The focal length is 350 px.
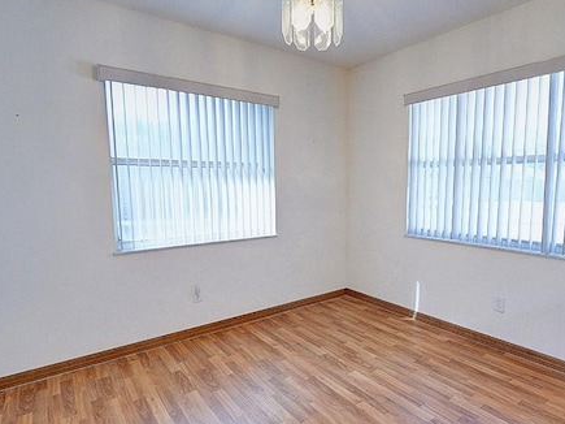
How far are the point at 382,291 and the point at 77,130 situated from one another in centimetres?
301

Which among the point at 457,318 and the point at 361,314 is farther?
the point at 361,314

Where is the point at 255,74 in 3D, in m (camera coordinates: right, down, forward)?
(-0.22, -1.24, 3.30)

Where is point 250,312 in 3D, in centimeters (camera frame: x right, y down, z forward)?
(-29, 98, 341)

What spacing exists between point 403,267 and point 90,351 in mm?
2721

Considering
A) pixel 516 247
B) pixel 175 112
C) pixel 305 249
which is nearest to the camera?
pixel 516 247

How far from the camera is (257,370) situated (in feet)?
8.17

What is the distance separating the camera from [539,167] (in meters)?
2.28

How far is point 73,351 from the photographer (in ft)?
8.68

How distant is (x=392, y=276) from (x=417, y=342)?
85cm

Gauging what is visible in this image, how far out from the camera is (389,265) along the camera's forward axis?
3517 mm

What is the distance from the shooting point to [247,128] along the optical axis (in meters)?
3.31

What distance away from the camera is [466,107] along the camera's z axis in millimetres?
2739

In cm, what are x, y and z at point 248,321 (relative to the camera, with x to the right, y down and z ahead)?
(-30, 106, 339)

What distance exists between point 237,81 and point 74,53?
1172 mm

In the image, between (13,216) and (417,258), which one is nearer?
(13,216)

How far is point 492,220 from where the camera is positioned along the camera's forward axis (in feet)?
8.48

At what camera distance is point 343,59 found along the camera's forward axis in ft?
11.7

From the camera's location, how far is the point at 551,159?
221 centimetres

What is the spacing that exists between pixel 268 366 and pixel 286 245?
4.37 feet

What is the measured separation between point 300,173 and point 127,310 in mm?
1968

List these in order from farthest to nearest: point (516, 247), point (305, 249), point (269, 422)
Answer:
point (305, 249), point (516, 247), point (269, 422)
